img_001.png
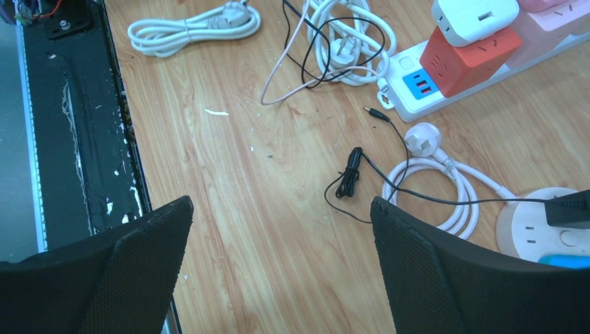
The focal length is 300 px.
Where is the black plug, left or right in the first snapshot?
right
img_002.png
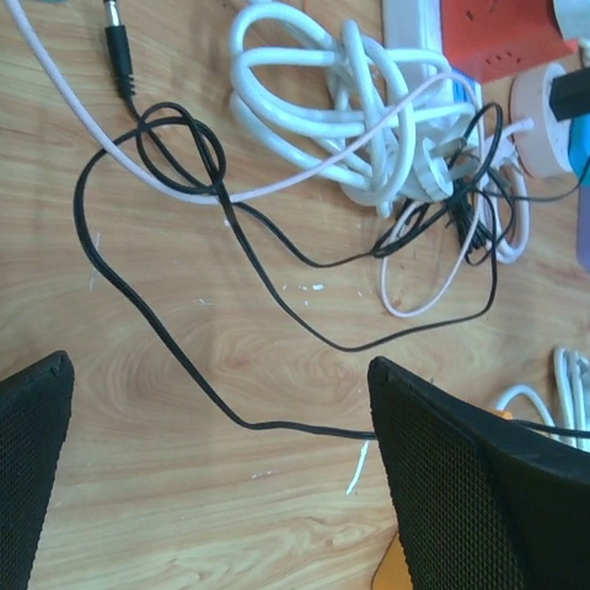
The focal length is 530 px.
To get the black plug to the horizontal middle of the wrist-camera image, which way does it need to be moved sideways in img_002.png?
right
